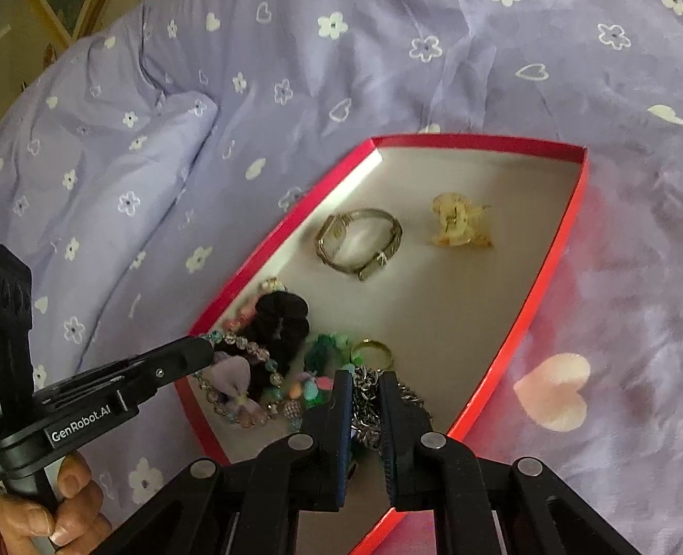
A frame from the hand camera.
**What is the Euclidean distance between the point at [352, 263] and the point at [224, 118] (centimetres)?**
52.3 centimeters.

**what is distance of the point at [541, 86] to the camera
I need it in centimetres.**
21.9 centimeters.

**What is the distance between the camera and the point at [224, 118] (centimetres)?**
56.4 centimeters.

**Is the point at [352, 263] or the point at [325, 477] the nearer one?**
The point at [325, 477].

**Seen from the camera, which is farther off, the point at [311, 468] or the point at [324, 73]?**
The point at [324, 73].

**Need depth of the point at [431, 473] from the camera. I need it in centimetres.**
6.6 centimeters.

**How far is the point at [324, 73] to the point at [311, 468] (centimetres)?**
47.4 centimeters.

